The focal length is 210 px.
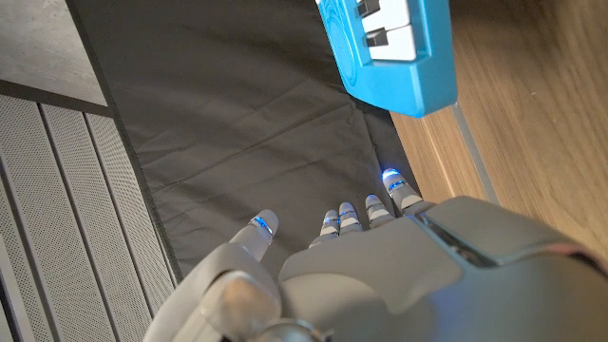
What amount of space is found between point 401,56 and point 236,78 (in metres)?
0.613

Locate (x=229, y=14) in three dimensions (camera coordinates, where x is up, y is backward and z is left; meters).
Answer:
(0.449, -0.617, 0.221)

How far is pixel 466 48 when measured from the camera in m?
0.196

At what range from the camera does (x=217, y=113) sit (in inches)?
25.97

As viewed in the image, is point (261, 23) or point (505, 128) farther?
point (261, 23)

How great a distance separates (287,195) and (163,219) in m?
0.465

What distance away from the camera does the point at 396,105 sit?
0.488ft

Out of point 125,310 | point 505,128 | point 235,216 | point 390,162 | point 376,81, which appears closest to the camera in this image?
point 376,81

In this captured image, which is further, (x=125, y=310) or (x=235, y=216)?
(x=125, y=310)

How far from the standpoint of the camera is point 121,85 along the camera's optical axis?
0.726 metres

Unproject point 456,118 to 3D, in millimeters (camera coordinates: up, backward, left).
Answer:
(70, -252, -181)

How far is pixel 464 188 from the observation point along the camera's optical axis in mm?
297

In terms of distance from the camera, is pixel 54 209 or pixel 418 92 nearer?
pixel 418 92

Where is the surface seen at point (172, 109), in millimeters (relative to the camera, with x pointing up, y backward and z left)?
(217, -692, 436)

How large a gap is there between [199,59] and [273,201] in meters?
0.465

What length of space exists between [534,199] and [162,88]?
888 mm

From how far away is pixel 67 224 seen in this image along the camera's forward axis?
42.83 inches

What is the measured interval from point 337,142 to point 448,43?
0.485 metres

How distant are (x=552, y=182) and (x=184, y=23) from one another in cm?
86.9

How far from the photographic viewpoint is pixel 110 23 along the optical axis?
709 mm

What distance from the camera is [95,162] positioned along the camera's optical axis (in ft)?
4.265

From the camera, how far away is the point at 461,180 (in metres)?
0.295

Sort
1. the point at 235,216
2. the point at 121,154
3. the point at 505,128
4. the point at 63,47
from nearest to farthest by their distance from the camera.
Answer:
the point at 505,128, the point at 235,216, the point at 63,47, the point at 121,154
